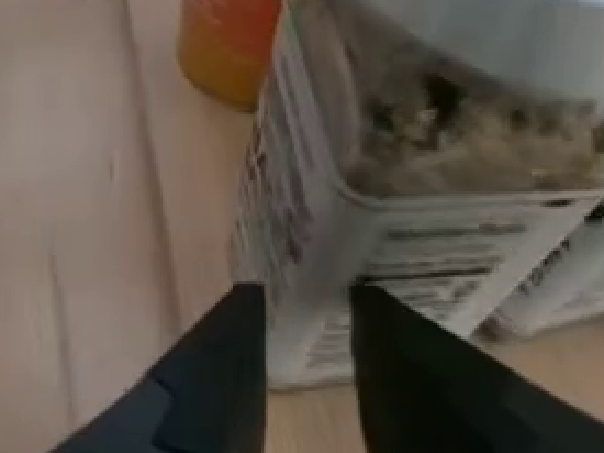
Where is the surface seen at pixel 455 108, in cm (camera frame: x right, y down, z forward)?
(1.9, -1.5, 8.9)

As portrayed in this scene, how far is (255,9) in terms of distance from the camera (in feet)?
0.54

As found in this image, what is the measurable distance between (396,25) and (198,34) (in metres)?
0.10

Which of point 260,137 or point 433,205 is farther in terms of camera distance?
point 260,137

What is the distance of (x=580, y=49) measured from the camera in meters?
0.08

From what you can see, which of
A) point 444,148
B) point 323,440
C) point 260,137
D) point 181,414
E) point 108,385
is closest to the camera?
point 181,414

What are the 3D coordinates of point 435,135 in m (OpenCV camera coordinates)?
(0.016, -0.011, 0.090)

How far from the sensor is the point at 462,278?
0.12m

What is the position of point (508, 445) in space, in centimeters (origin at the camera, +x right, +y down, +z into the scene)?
(1.7, 1.9, 6.3)

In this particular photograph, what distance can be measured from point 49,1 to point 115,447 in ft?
0.79

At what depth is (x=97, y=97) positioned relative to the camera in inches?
9.49

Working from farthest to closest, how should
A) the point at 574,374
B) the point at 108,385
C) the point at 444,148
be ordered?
the point at 108,385
the point at 574,374
the point at 444,148

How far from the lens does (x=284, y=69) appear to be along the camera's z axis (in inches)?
4.38

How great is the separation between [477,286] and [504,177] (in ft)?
0.10

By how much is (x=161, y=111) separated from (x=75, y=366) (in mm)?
72

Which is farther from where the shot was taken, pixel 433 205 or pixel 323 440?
pixel 323 440

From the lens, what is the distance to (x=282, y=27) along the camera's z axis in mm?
111

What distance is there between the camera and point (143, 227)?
218 mm

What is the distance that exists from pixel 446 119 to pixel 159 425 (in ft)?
0.17

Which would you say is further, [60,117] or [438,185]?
[60,117]

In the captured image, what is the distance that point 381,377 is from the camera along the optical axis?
3.57 inches

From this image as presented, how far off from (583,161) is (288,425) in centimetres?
8.3

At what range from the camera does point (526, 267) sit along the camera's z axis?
0.382 ft
